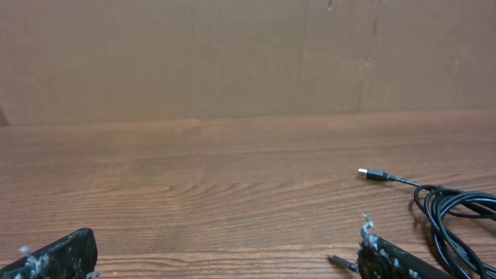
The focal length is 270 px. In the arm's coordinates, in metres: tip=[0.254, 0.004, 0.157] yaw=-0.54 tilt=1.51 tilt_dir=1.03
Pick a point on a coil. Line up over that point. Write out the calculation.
Coil: pixel (454, 217)
Going straight down, the gripper lands: below the picture
Gap right in the picture ≈ 0.274 m
Gap up in the picture ≈ 0.181 m
Picture right, in the arm's axes = (cos(yaw), sin(yaw)) = (cos(-0.54), sin(-0.54)) = (0.858, -0.514)
Picture up, in the arm's axes = (-sin(yaw), cos(yaw)) = (0.514, 0.858)
Move = gap right × picture right + gap up × picture up = 0.274 × (0.858, -0.514) + 0.181 × (0.514, 0.858) = (0.328, 0.014) m
Target = tip + move = (0.254, 0.004) + (0.328, 0.014) = (0.582, 0.018) m
Distance to move = √(0.328² + 0.014²) = 0.328 m
Lined up before the move (within 0.02 m)? 0.328 ≥ 0.02, so no
